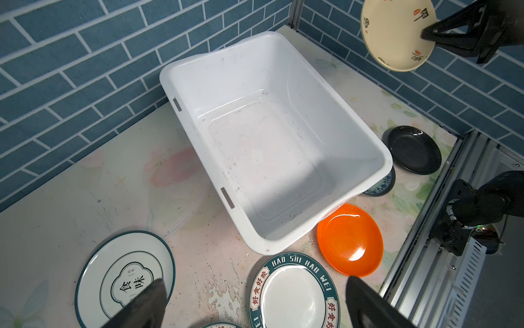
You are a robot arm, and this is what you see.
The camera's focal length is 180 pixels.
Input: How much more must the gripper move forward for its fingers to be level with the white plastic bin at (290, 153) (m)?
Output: 0.413 meters more.
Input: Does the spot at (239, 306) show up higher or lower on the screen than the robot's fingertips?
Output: The spot at (239, 306) is lower in the photo.
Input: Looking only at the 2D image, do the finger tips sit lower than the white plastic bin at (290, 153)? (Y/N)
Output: Y.
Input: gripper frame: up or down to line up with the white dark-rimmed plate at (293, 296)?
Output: It's down.
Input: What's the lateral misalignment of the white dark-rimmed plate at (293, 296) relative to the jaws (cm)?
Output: 8.4 centimeters to the right, more or less.
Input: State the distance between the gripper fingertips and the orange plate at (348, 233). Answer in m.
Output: 0.410 meters, roughly.
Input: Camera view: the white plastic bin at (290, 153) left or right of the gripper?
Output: My answer: right.
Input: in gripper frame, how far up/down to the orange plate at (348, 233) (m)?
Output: The up/down offset of the orange plate at (348, 233) from the tool axis, in the end effector's frame, is 0.211 meters down.
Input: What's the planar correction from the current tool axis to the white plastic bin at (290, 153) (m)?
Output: Move 0.103 meters to the right and 0.077 meters down.
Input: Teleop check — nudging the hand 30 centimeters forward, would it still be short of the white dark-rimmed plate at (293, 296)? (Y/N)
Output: N
